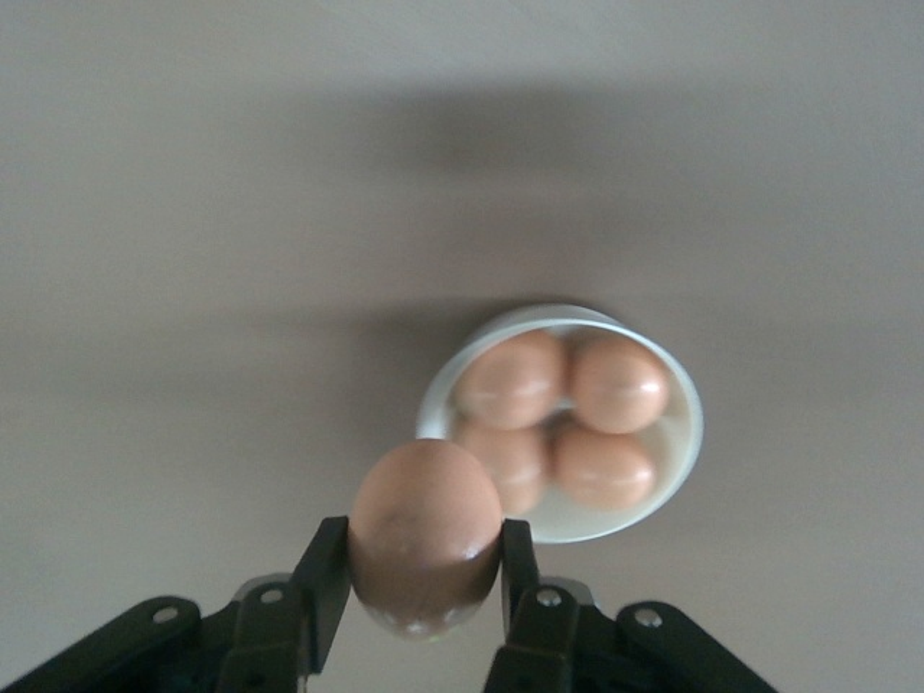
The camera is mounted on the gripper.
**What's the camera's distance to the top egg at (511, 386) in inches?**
approx. 8.5 inches

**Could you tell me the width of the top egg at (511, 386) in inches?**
approx. 1.8 inches

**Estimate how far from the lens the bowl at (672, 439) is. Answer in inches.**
approx. 9.6 inches

